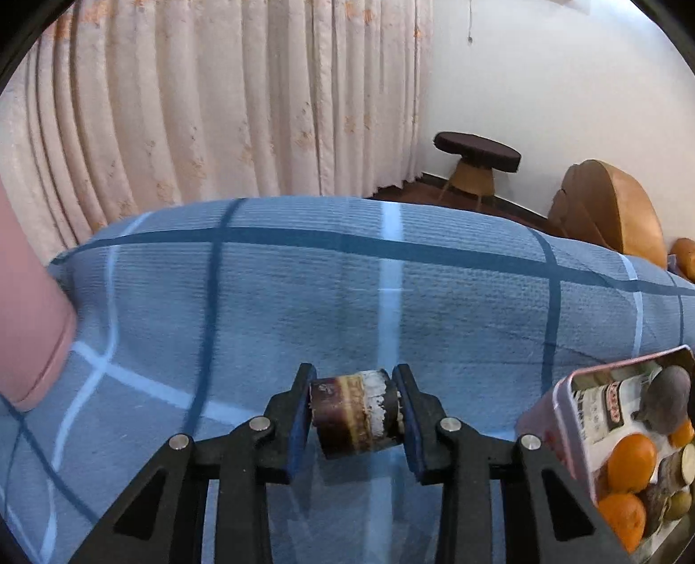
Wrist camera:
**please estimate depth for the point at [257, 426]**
Somewhere near 7.1 centimeters.

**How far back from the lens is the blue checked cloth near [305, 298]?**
14.6 centimeters or so.

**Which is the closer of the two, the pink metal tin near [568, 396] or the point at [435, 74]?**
The pink metal tin near [568, 396].

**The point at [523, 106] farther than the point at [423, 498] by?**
About 137.2 centimeters further away.

